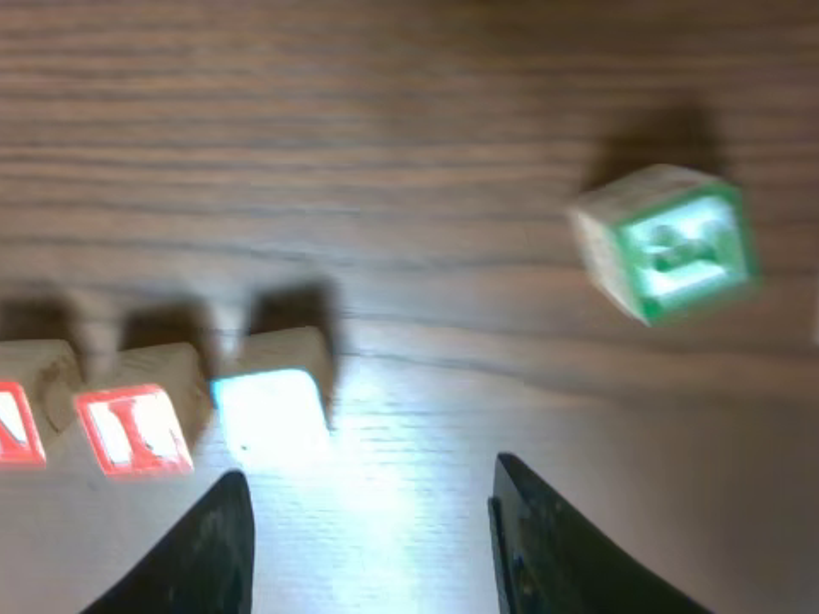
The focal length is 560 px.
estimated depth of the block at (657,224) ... 5 in.
